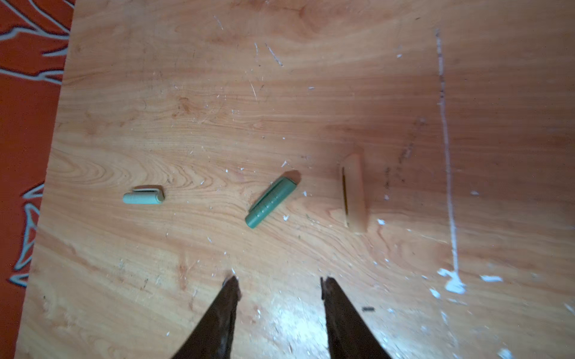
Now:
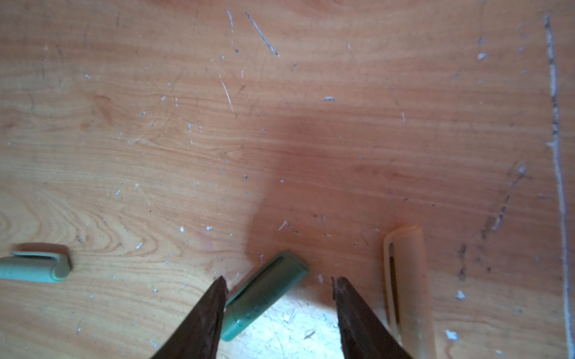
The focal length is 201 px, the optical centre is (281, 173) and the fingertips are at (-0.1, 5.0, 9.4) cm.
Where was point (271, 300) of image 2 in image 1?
[276, 203]
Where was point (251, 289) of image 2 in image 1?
[265, 198]
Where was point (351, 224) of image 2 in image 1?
[323, 160]
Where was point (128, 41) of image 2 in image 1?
[199, 65]
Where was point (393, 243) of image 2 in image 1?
[344, 166]
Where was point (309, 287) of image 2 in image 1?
[298, 199]
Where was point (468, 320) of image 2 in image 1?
[390, 212]
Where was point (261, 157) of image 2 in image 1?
[272, 125]
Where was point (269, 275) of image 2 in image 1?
[275, 189]
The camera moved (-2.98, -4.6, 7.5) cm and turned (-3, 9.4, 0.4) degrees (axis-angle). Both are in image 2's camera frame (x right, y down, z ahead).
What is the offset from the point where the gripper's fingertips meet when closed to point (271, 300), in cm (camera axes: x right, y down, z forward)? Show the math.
Match in image 1: (276, 203)
Lens distortion: small
With the camera's turn undone = (276, 203) rotated by (3, -9.4, -0.4) degrees = (243, 193)
Shift in y = 193 − 300 = -107 px
Pixels from centre = 193 − 173 = 20 px
Depth = (focal length × move down − pixels from centre × move ahead) ÷ shift = (201 × (-4.6) − 20 × 7.5) ÷ (-107) = (-924.6 − 150) ÷ (-107) = -1074.6 ÷ (-107) = 10.0 cm
Right of the camera ≈ -0.5 cm
Down from the camera ≈ 5.9 cm
From the fingertips = (right, down, depth) − fingertips = (-0.5, 5.9, 10.0) − (-0.1, 5.0, 9.4) = (-0.4, 0.9, 0.6) cm
Would the fingertips close on that exact spot? maybe
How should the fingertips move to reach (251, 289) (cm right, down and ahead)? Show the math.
Match in image 1: (265, 198)
Lens distortion: small
With the camera's turn undone = (265, 198) rotated by (3, -9.4, -0.4) degrees = (231, 188)
Shift in y = 188 − 289 = -101 px
Pixels from centre = 188 − 173 = 15 px
Depth = (focal length × move down − pixels from centre × move ahead) ÷ shift = (201 × (-4.6) − 15 × 7.5) ÷ (-101) = (-924.6 − 112.5) ÷ (-101) = -1037.1 ÷ (-101) = 10.3 cm
Right of the camera ≈ -1.5 cm
Down from the camera ≈ 5.6 cm
From the fingertips = (right, down, depth) − fingertips = (-1.5, 5.6, 10.3) − (-0.1, 5.0, 9.4) = (-1.4, 0.6, 0.9) cm
Would the fingertips close on that exact spot? maybe
